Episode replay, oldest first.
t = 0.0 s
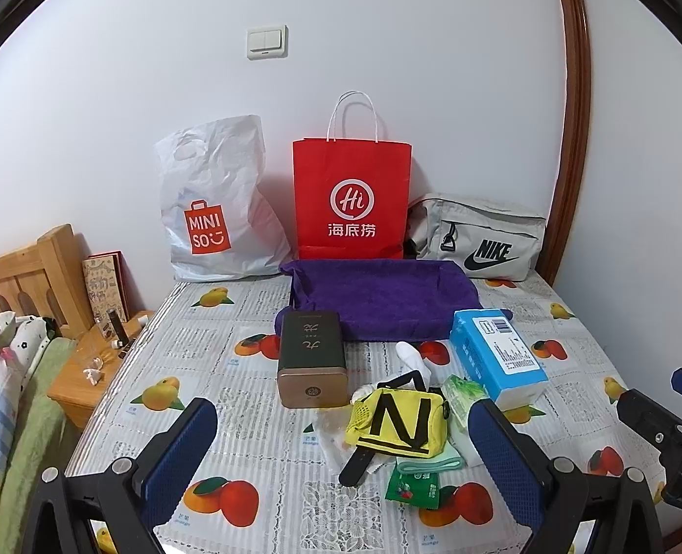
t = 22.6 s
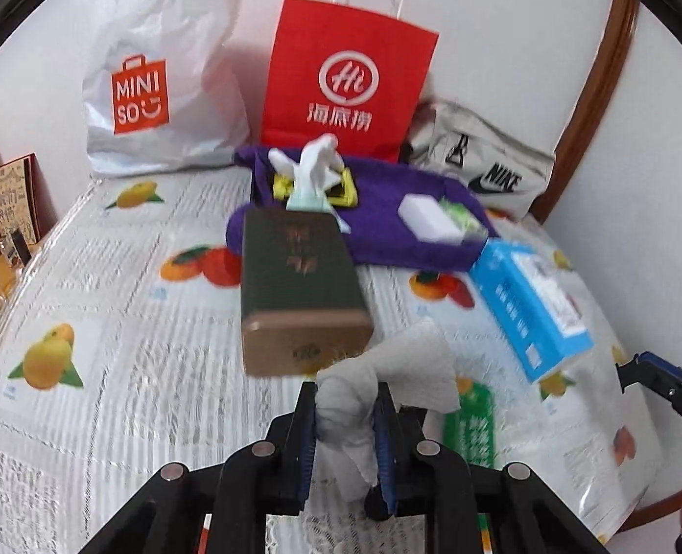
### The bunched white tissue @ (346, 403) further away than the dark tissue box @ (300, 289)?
no

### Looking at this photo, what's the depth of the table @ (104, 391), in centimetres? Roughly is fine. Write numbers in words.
fifteen centimetres

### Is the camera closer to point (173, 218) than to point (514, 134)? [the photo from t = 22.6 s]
yes

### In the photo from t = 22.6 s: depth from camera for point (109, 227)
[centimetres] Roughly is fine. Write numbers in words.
twenty-seven centimetres

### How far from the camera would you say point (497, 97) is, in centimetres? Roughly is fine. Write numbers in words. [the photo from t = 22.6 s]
fifty-two centimetres

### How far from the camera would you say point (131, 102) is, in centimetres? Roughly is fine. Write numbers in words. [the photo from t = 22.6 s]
twenty-six centimetres

